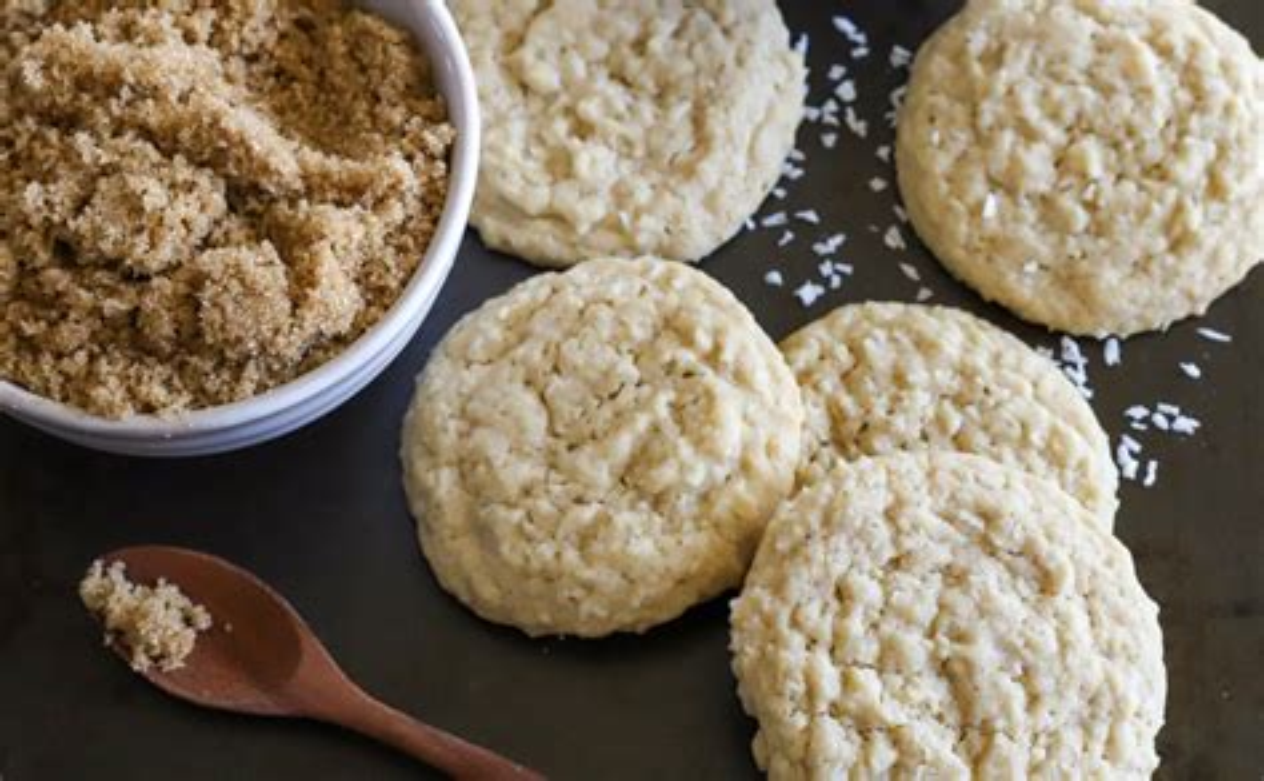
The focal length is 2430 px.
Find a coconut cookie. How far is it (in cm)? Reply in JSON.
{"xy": [948, 630], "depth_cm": 42.5}
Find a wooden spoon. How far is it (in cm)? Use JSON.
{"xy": [286, 665], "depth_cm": 44.6}
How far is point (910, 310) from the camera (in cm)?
47.1
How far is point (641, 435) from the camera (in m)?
0.442
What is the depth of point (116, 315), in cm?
41.0
